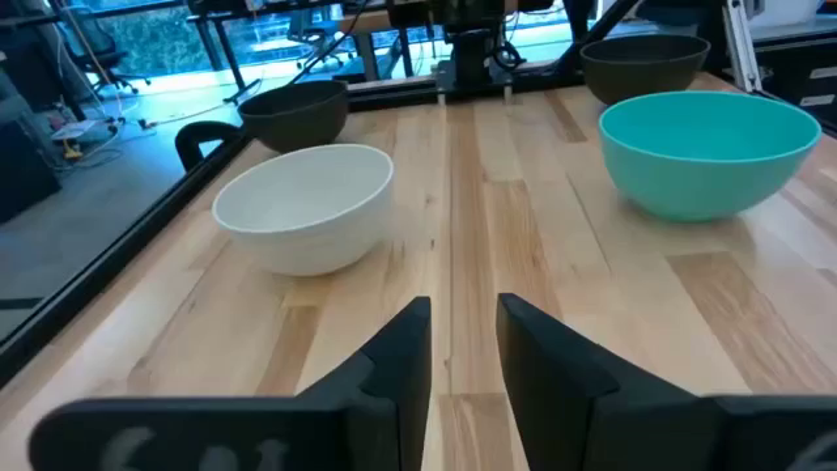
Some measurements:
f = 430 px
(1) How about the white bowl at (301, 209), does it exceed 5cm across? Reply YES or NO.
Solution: YES.
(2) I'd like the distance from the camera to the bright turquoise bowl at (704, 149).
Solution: Maybe 38.9cm.
